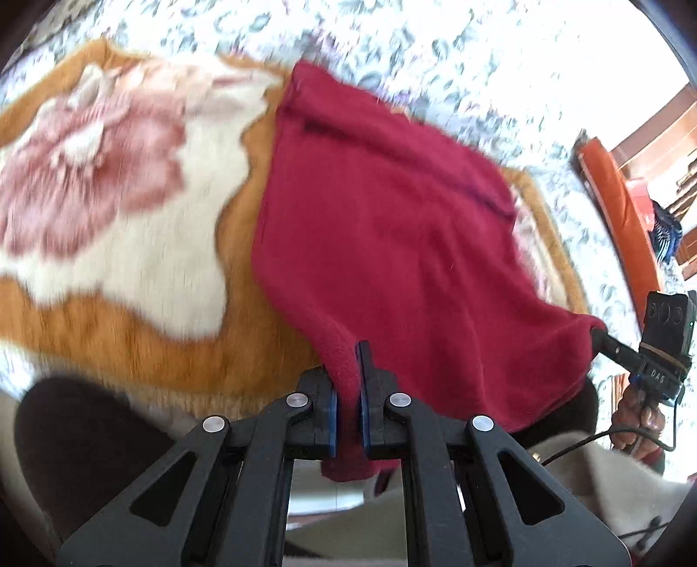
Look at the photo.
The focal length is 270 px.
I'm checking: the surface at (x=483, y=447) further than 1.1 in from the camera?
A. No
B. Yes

B

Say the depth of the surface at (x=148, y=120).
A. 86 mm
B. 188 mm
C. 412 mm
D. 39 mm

B

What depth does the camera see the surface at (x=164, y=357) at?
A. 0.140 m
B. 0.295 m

A

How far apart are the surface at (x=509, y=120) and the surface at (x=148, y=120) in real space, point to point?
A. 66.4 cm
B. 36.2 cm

A

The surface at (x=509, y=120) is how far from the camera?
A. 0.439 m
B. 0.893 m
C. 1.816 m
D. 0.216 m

A

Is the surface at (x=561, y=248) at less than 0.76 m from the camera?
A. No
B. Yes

B

